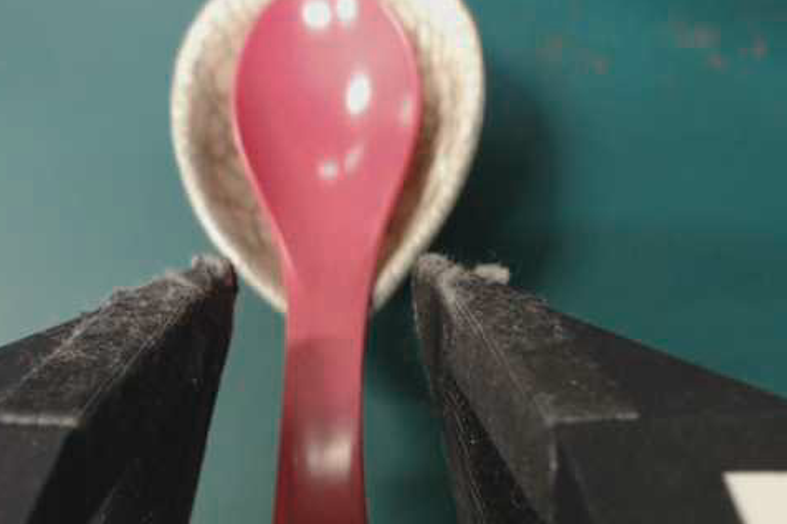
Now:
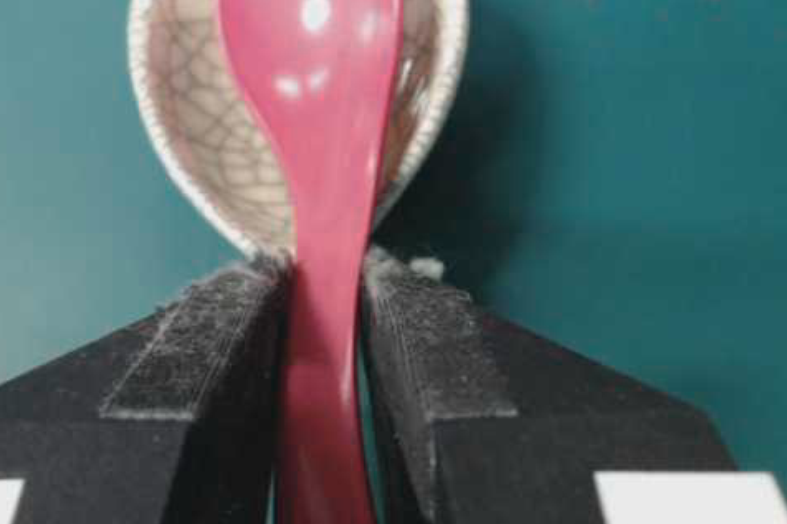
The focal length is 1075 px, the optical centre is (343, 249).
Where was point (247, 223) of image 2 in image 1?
[278, 284]
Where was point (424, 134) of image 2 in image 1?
[443, 199]
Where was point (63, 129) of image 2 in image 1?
[110, 193]
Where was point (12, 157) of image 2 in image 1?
[63, 219]
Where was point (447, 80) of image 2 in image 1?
[465, 149]
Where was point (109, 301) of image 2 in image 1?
hidden
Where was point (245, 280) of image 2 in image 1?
moved
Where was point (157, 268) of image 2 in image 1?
hidden
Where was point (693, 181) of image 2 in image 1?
[696, 240]
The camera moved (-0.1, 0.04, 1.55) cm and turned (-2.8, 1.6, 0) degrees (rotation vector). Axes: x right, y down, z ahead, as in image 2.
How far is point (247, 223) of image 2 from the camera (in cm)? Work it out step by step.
Match in image 1: (278, 284)
Lens distortion: small
With the camera's turn undone = (278, 284) rotated by (2.8, -1.6, 0) degrees = (248, 231)
Disparity in y = 231 − 223 = 8 px, too small to triangulate
Estimated depth ≈ 18.0 cm
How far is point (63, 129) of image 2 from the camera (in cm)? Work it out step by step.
Match in image 1: (110, 193)
Lens distortion: small
With the camera's turn undone = (110, 193) rotated by (2.8, -1.6, 0) degrees = (77, 140)
Disparity in x = 77 − 63 = 14 px
Pixels from centre = 77 − 343 = -266 px
Depth = (focal length × move right − pixels from centre × move ahead) ÷ disparity = (1075 × (-0.1) − (-266) × 1.55) ÷ 14 = (-107.5 − (-412.3)) ÷ 14 = 304.8 ÷ 14 = 21.8 cm
